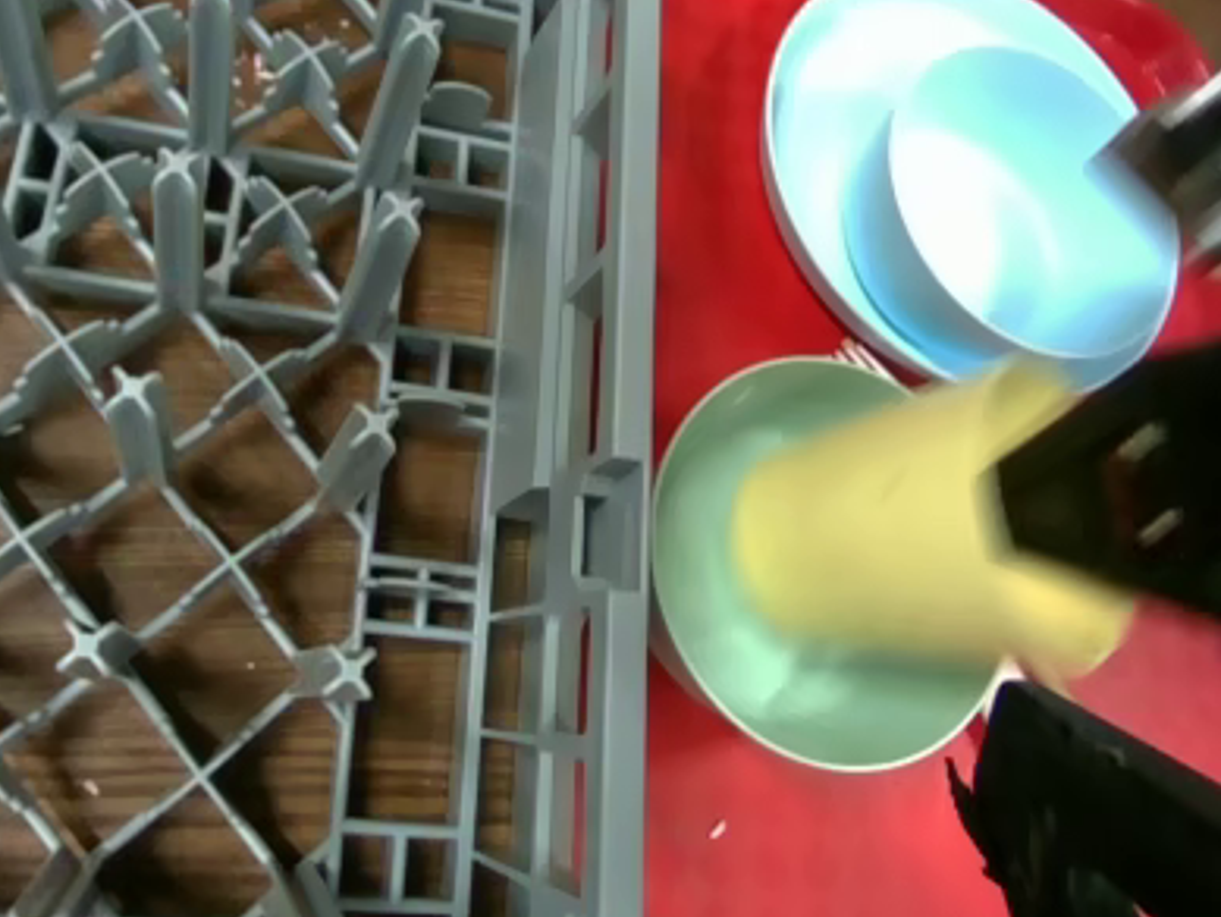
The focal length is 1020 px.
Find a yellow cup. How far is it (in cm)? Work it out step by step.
Location: (880, 563)
Edge pixels: (884, 408), (956, 659)
Apparent size = sqrt((956 - 884)^2 + (659 - 408)^2) = 261 px
True size ≈ 7.2 cm
Depth = focal length * true size / apparent size = 1020 * 7.2 / 261 = 28.1 cm
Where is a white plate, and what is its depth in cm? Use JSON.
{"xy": [908, 10], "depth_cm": 41.4}
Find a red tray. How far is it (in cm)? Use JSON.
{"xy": [798, 849], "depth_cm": 31.3}
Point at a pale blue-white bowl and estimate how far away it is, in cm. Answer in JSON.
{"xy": [1015, 243], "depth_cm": 40.3}
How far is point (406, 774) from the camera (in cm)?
29.1
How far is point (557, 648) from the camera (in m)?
0.250
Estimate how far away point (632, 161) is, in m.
0.252
